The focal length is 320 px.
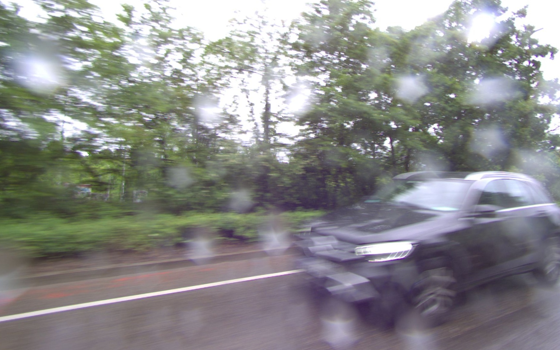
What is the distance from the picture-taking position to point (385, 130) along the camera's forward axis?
353 inches

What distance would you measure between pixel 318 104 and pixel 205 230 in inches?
167

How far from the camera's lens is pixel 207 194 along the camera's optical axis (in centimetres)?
763

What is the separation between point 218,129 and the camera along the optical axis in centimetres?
879

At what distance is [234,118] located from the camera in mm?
8979

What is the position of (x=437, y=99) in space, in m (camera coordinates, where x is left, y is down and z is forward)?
(-4.69, -2.15, 9.65)

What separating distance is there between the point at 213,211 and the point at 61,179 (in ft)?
13.4

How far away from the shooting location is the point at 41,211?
5.81 metres

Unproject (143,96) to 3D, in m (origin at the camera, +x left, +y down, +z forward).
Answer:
(3.42, -1.89, 7.97)

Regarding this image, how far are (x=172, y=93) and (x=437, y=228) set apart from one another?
21.3 feet

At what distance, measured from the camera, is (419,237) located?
12.1 ft

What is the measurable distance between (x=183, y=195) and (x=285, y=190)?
2.74 meters

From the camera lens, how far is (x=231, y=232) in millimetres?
6540

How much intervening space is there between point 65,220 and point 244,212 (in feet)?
11.6

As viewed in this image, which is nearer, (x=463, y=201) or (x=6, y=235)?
(x=6, y=235)

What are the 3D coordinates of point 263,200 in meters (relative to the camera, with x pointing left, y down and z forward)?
(0.42, 0.61, 7.93)

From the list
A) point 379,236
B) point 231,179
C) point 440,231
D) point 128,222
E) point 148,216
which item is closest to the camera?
point 440,231

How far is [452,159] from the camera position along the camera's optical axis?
10.7m

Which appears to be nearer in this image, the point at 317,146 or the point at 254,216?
the point at 254,216

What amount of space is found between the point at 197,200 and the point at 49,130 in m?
3.06

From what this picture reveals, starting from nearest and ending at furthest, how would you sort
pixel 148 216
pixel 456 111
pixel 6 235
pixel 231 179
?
pixel 6 235 → pixel 148 216 → pixel 231 179 → pixel 456 111

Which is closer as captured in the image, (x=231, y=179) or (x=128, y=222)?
(x=128, y=222)

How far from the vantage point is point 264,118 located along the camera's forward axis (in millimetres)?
10988
